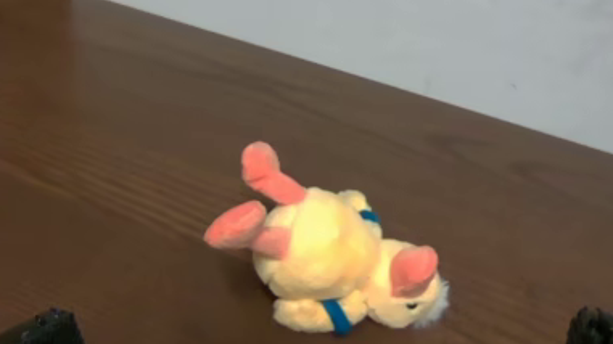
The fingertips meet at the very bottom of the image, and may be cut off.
- How long is a straight line from the fingertips to the orange-yellow soft toy located at x=343, y=275 (cm)? Roughly is fine.
- 19 cm
